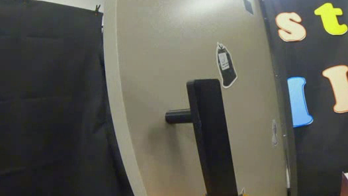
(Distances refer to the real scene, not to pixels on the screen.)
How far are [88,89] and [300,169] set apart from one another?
1.322m

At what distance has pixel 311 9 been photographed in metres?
1.014

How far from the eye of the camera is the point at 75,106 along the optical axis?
3.862 ft

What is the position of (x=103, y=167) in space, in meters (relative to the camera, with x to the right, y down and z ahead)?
(-0.427, 0.441, 1.154)

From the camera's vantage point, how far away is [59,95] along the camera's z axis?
3.682ft

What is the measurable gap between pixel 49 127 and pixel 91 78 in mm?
455

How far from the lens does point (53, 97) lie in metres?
1.086

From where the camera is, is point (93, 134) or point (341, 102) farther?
point (93, 134)

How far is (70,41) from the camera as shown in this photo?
1.272 meters

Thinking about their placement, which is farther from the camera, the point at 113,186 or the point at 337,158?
the point at 113,186

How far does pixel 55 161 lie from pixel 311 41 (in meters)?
1.571

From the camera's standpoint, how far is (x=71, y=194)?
97.2 cm

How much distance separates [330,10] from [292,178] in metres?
1.231

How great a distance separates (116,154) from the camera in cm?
123.3

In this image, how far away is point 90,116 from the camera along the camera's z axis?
1.229 meters

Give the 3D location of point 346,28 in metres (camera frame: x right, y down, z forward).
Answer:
(0.968, -0.497, 0.904)

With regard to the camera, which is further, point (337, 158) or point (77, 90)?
point (77, 90)

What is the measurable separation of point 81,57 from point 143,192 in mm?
1383

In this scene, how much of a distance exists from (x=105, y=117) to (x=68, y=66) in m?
0.430

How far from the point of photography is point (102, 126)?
1249 mm

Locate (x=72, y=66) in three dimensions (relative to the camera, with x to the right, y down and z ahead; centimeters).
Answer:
(-64.7, -22.6, 124.1)
